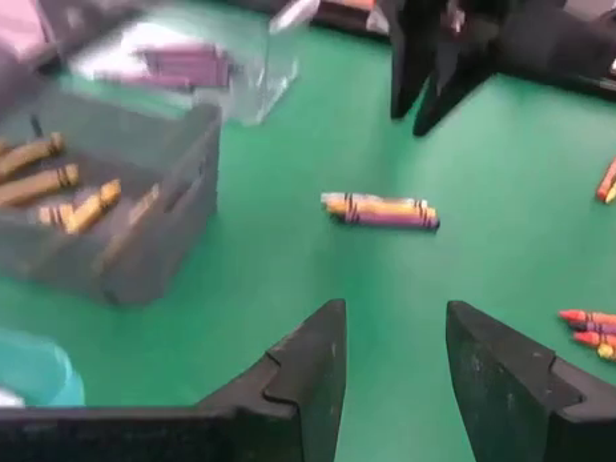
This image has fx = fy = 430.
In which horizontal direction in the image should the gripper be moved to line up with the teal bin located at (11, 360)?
Left.
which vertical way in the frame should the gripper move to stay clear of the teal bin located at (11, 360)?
Up.
